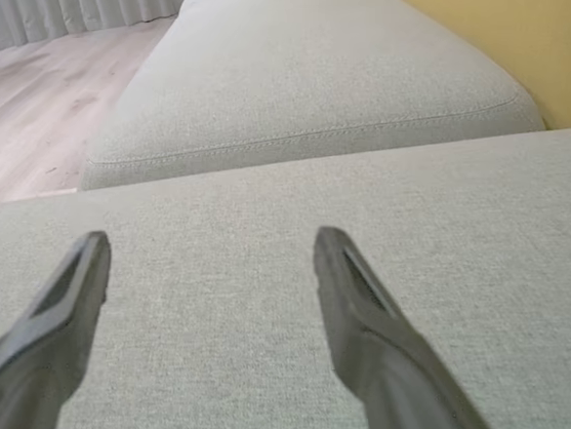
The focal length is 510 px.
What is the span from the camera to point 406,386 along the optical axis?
0.076 meters

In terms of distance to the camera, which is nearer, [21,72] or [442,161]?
[442,161]

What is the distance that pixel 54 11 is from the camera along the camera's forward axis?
3370 millimetres

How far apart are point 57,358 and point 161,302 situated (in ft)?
0.654

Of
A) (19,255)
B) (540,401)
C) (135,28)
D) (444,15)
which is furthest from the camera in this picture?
(135,28)

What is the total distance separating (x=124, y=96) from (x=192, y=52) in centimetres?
16.7

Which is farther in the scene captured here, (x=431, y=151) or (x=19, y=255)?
(x=431, y=151)

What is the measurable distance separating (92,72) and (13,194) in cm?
130.0

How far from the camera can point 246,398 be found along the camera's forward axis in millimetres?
218

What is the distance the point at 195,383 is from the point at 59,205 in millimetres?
253

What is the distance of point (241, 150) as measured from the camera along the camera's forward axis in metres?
0.576

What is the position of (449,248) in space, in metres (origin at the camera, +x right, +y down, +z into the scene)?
(0.088, 0.019, 0.293)

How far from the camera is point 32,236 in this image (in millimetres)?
356

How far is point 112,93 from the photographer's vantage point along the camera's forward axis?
78.49 inches

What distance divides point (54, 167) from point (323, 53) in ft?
3.374

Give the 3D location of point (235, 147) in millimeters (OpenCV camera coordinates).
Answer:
(-58, -77, 578)

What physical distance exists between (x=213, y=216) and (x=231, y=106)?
0.304 meters

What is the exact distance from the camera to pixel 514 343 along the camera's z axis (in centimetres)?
23.5

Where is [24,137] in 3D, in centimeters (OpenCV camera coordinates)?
(-93.5, -27.9, 169.5)

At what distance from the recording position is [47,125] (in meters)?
1.782

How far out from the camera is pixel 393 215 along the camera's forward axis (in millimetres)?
328

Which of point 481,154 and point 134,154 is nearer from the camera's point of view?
point 481,154

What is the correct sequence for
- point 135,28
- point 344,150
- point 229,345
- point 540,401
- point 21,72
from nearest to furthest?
point 540,401 → point 229,345 → point 344,150 → point 21,72 → point 135,28
